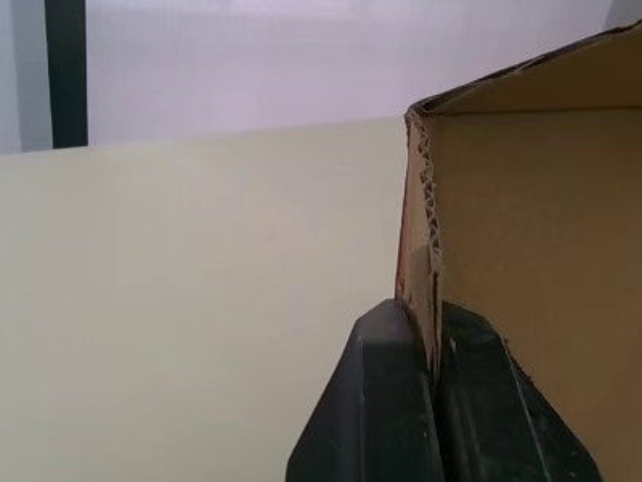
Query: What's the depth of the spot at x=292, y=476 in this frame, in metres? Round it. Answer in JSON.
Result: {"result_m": 0.06}
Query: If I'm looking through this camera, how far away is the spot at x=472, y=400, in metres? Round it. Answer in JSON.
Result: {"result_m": 0.07}
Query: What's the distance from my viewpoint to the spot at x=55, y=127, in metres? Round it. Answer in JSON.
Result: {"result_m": 0.74}
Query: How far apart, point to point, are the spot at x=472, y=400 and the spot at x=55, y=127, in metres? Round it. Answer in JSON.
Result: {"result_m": 0.76}
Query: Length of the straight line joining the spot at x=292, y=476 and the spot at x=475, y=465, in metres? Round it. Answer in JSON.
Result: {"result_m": 0.02}
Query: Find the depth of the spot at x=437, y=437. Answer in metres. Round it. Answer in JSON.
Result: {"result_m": 0.06}
